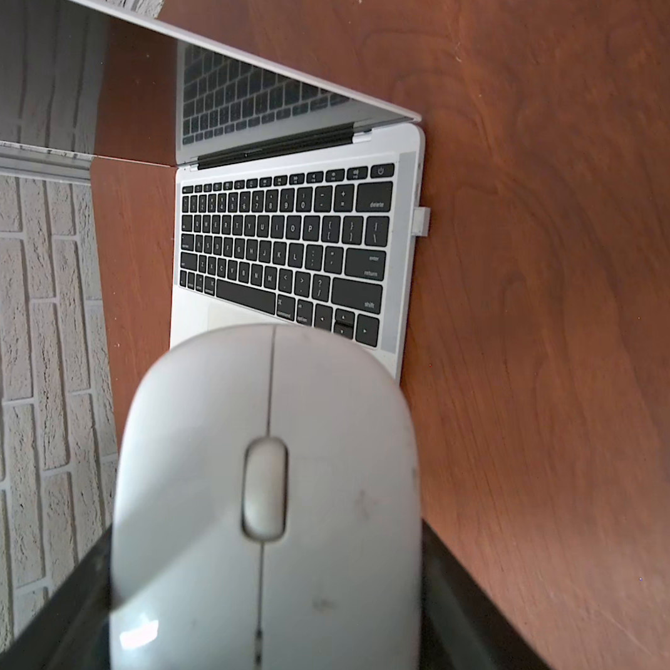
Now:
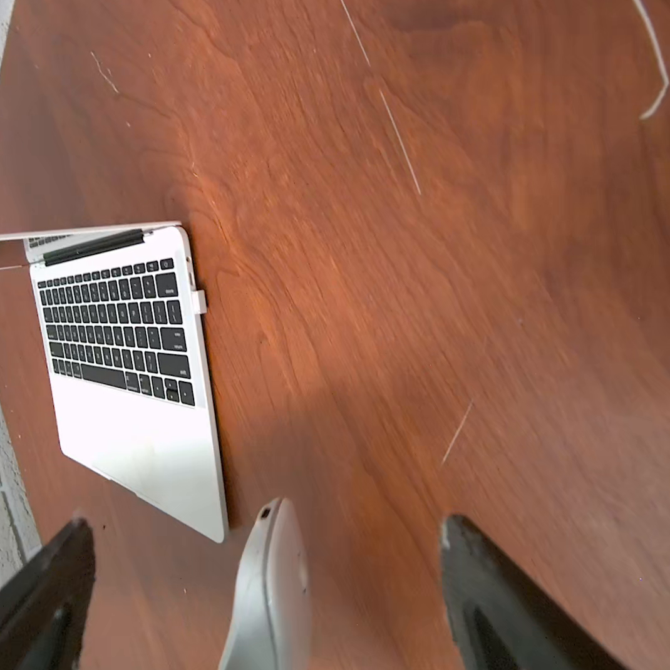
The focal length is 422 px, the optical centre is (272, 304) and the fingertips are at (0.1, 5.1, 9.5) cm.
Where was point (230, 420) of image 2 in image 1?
[422, 374]
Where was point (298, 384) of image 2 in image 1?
[565, 345]
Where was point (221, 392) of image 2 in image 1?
[417, 338]
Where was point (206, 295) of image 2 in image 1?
[431, 214]
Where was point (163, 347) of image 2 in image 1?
[346, 272]
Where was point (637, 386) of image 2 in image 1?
out of view
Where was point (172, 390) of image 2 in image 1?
[344, 324]
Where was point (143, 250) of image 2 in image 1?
[348, 153]
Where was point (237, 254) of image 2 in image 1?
[502, 166]
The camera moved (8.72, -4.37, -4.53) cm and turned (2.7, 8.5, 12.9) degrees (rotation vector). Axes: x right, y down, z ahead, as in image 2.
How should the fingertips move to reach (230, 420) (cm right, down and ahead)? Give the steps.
In image 1: (422, 374)
Lens distortion: small
With the camera's turn undone = (422, 374) rotated by (-2.7, -8.5, -12.9) degrees = (369, 364)
Shift in x = 369 − 230 = 139 px
Pixels from centre = 369 − 272 = 97 px
Depth = (focal length × move right − pixels from centre × move ahead) / shift = (422 × 8.72 − 97 × (-4.53)) / 139 = (3679.84 − (-439.41)) / 139 = 4119.25 / 139 = 29.6 cm
Right of the camera ≈ -3.0 cm
Down from the camera ≈ 7.6 cm
Offset = (right, down, depth) − fingertips = (-3.0, 7.6, 29.6) − (0.1, 5.1, 9.5) = (-3.1, 2.5, 20.1) cm
Between the fingers? no
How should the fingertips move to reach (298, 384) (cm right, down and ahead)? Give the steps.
In image 1: (565, 345)
Lens distortion: small
With the camera's turn undone = (565, 345) rotated by (-2.7, -8.5, -12.9) degrees = (485, 306)
Shift in x = 485 − 298 = 187 px
Pixels from centre = 485 − 272 = 213 px
Depth = (focal length × move right − pixels from centre × move ahead) / shift = (422 × 8.72 − 213 × (-4.53)) / 187 = (3679.84 − (-964.89)) / 187 = 4644.73 / 187 = 24.8 cm
Right of the camera ≈ 1.5 cm
Down from the camera ≈ 4.4 cm
Offset = (right, down, depth) − fingertips = (1.5, 4.4, 24.8) − (0.1, 5.1, 9.5) = (1.4, -0.7, 15.3) cm
Between the fingers? no
